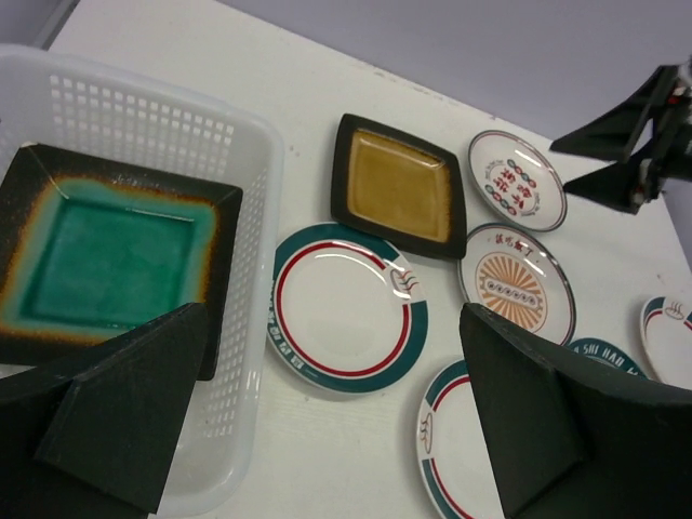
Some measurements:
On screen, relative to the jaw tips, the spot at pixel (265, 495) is lower.
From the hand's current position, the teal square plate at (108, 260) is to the left.
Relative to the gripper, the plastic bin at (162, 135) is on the left.
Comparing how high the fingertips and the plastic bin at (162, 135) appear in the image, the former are lower.
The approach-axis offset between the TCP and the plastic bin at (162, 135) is 27.4 centimeters.
